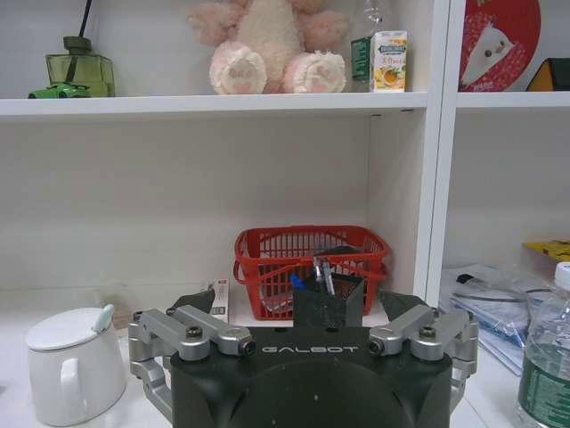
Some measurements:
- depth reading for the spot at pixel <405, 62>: 45 centimeters
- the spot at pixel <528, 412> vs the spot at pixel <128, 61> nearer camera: the spot at pixel <528, 412>
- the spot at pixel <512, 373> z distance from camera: 44 centimeters
